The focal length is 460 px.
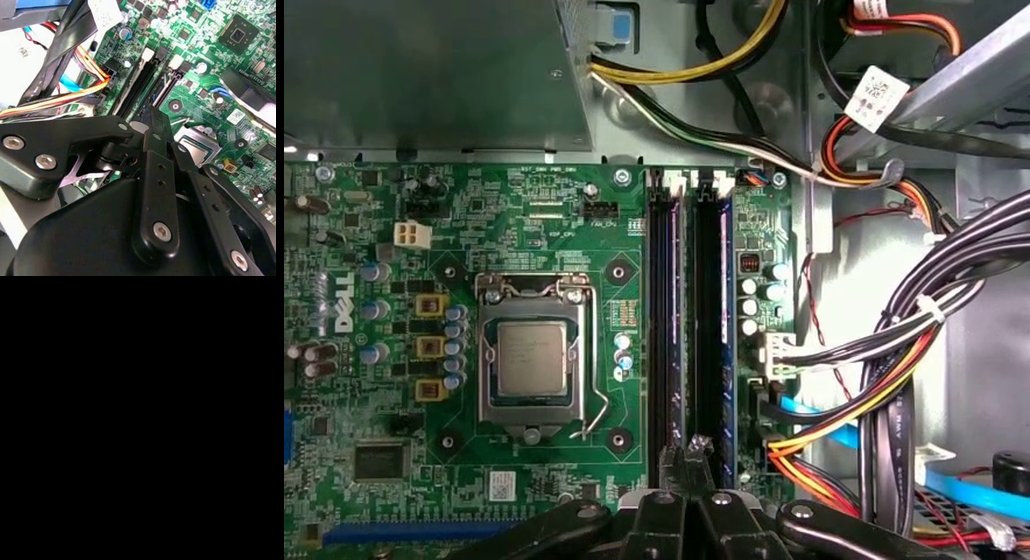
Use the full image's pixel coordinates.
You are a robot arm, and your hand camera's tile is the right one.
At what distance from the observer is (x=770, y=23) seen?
167 millimetres

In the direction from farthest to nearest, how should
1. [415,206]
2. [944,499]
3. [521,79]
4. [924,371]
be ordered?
[924,371] → [415,206] → [944,499] → [521,79]

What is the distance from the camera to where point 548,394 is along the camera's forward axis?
203 mm

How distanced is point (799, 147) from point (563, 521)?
0.657 ft

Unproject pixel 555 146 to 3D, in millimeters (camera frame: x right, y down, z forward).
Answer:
(-47, -65, 214)

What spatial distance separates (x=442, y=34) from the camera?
0.12 meters

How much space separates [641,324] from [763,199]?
0.267 feet

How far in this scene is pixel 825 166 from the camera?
7.82 inches

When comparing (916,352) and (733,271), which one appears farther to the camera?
(733,271)

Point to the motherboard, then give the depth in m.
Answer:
[517, 235], 0.210 m

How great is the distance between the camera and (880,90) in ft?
0.46

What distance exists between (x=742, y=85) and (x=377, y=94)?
15.9cm

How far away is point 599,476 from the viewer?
207 millimetres

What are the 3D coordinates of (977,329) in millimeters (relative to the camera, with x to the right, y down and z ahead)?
(167, 22, 237)

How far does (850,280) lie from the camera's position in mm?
234

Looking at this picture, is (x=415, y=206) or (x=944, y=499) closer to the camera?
(x=944, y=499)

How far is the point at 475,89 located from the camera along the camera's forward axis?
0.16 m

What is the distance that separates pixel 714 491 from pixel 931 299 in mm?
110
